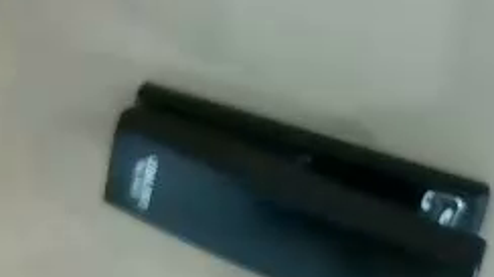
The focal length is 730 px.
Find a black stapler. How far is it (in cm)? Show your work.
Location: (369, 229)
Edge pixels: (112, 154), (478, 265)
Size in the image = sqrt((478 - 112)^2 + (265 - 154)^2) = 382 px
Real size: about 10.7 cm
Distance = focal length * real size / size in the image = 730 * 10.7 / 382 = 20.4 cm
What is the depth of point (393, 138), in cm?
23.0
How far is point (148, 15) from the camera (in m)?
0.222
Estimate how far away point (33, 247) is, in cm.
25.8
